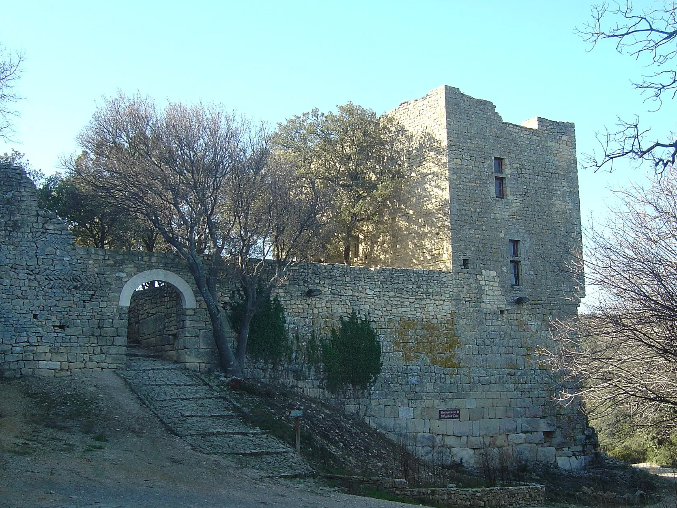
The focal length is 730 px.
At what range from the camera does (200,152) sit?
16471mm

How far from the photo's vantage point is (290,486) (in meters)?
11.8

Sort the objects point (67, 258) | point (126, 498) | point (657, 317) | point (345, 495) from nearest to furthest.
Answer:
point (657, 317) → point (126, 498) → point (345, 495) → point (67, 258)

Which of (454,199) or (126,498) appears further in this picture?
(454,199)

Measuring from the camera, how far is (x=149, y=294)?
1910 cm

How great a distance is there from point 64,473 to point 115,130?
880 centimetres

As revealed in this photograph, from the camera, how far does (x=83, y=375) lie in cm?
1537

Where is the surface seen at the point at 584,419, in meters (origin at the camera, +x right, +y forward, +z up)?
(7.55, 22.34, -5.07)

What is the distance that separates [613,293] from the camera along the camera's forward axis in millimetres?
9049

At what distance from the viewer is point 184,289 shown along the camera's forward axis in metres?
17.0

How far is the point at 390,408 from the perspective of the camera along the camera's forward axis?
18959 mm

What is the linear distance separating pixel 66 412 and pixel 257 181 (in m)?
6.61

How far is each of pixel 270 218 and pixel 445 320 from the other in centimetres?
630

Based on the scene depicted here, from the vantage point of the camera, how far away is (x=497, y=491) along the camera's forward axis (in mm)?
13760

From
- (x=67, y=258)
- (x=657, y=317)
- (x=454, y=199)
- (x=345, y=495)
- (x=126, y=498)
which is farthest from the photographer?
(x=454, y=199)

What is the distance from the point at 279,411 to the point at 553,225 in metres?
12.2

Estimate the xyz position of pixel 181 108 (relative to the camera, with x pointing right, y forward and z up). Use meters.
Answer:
(-3.63, 16.85, 3.36)

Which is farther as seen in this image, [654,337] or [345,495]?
[345,495]

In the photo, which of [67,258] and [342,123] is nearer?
[67,258]

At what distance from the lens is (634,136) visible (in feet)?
23.4

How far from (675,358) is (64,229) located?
12614mm

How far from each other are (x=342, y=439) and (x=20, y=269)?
769 cm

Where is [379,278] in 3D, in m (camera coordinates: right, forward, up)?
(1.10, 19.74, -0.68)
